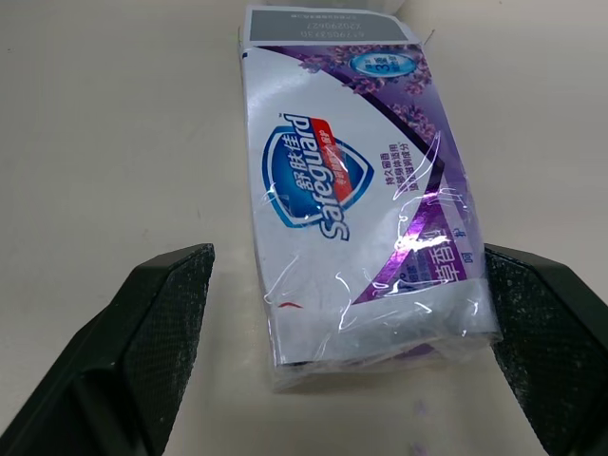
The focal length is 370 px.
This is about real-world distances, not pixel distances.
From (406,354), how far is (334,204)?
0.041 metres

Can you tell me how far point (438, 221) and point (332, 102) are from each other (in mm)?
51

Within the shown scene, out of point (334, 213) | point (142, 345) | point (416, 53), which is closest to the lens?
point (142, 345)

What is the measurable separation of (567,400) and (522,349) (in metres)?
0.013

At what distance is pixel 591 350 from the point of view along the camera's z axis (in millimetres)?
60

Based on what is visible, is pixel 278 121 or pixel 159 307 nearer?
pixel 159 307

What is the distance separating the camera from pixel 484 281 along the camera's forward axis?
8.8 cm

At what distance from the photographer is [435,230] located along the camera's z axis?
9.6cm

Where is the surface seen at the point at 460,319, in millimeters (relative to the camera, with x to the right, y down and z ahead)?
(34, 21, 82)

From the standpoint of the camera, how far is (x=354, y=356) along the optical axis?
83mm

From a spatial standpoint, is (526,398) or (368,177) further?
(368,177)

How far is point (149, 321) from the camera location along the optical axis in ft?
0.210

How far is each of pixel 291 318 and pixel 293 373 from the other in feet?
0.051

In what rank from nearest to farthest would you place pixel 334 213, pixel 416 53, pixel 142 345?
pixel 142 345 < pixel 334 213 < pixel 416 53

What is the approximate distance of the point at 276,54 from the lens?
0.130 metres

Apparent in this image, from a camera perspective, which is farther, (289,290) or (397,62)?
(397,62)

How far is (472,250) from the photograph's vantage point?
0.092m

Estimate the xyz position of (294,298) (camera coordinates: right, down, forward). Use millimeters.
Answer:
(-3, 16, 83)

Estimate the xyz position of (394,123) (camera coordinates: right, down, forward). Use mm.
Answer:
(27, -32, 115)

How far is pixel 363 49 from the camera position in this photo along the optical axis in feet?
0.433

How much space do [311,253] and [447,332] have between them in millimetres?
36

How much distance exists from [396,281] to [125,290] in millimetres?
57

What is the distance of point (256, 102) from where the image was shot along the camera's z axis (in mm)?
117
